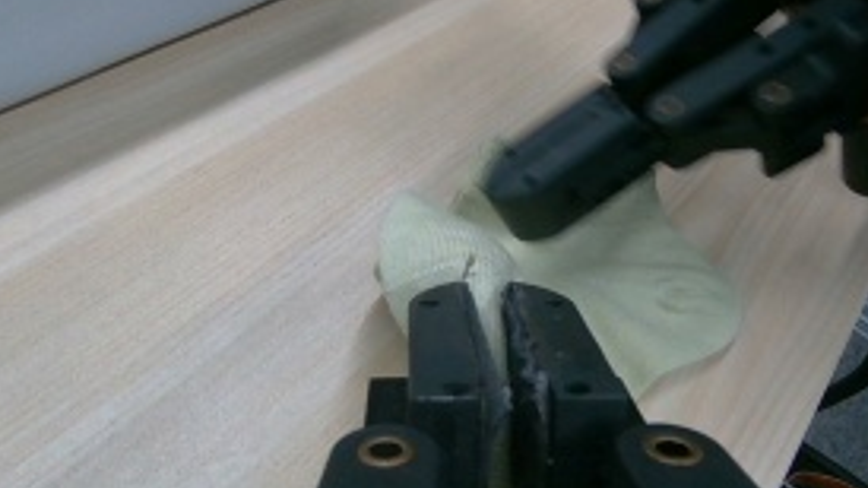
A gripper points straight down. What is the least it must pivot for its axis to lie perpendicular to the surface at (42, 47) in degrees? 84
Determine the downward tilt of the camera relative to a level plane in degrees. 50
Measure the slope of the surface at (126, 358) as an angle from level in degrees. 0
